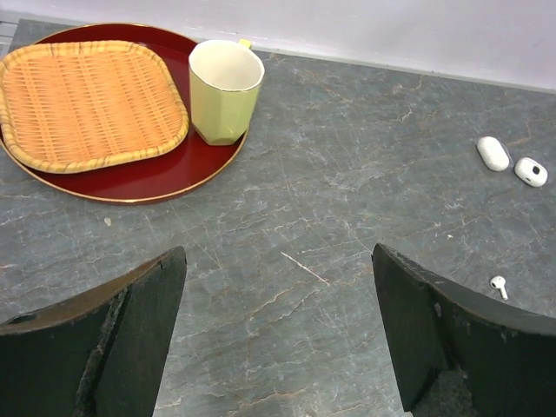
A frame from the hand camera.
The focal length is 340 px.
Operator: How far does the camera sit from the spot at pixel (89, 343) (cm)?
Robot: 7.4 centimeters.
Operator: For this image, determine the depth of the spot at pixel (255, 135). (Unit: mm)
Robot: 490 millimeters.
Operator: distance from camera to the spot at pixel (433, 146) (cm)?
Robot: 57.5 centimeters.
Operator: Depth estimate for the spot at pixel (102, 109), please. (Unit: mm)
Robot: 432 millimeters.
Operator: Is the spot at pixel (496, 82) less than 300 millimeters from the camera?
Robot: No.
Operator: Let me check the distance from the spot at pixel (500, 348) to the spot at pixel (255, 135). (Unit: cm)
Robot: 45.5 centimeters.
